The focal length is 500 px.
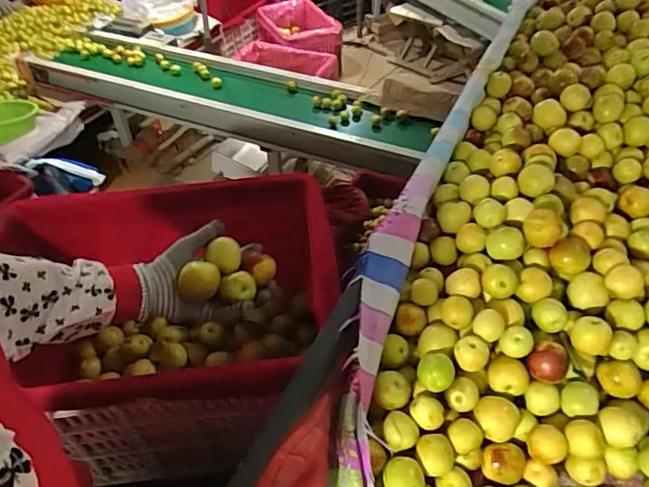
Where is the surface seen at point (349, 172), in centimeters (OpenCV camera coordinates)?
(8.9, -25.7, 180.6)

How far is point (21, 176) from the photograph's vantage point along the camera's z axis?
1.562 metres

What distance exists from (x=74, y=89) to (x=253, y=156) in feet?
2.201

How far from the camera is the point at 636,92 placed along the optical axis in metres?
0.695

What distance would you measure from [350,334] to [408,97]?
3.910 ft

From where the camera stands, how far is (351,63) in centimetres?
247.7

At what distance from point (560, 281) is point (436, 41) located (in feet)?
6.144

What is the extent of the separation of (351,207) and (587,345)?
84.1cm

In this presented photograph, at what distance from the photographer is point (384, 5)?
2.358 metres

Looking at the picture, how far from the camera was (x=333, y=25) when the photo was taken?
213.8 cm

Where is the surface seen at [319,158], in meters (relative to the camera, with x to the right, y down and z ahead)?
(-0.015, -0.266, 1.555)

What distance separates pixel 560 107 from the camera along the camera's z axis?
27.24 inches

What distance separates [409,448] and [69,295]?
360 millimetres

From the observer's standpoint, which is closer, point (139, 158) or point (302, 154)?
point (302, 154)

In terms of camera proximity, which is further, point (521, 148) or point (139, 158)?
point (139, 158)

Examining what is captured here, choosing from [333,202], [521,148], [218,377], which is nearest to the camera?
[218,377]

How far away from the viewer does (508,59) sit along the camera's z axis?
2.579 feet

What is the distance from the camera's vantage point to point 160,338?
797mm

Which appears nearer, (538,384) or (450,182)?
(538,384)

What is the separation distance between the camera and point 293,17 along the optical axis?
7.431 feet

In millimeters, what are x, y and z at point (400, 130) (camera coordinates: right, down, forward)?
(231, -345, 1526)

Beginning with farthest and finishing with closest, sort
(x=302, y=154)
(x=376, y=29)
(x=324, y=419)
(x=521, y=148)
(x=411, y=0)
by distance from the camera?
(x=376, y=29) → (x=411, y=0) → (x=302, y=154) → (x=521, y=148) → (x=324, y=419)

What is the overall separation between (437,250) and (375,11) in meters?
2.110
